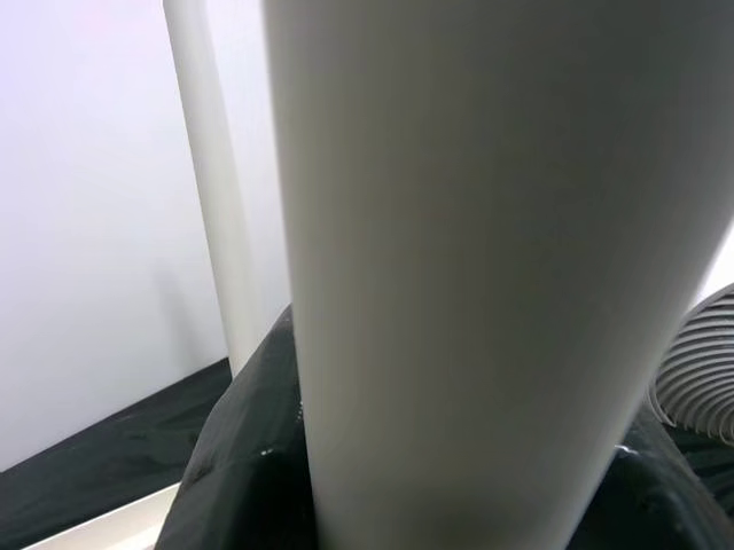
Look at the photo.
Query: Say the depth of pixel (576, 237). Tell me briefly.
Result: 48 millimeters.
Query: Estimate the distance between the camera and pixel (332, 80). Tell me briefly.
Result: I'd say 47 millimeters.
Query: Pixel (374, 387) vs pixel (84, 317): is the first one nearer the camera?
Result: Yes.
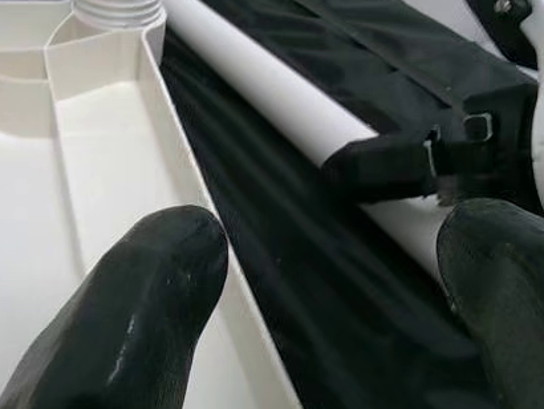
Query: Say the depth of pixel (445, 357). Tell me briefly.
Result: 223 millimeters.
Query: Estimate the distance between the camera and pixel (13, 65). Tell me briefly.
Result: I'd say 263 millimeters.
Query: Pixel (522, 246) vs pixel (498, 17): is the first one nearer the camera?
Result: Yes.
